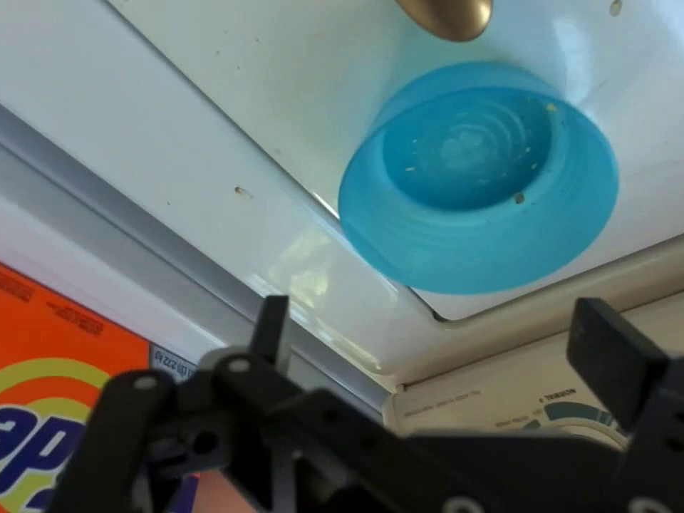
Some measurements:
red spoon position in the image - can't see any red spoon
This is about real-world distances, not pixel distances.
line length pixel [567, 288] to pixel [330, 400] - 28.8 cm
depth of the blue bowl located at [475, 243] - 30.0 cm
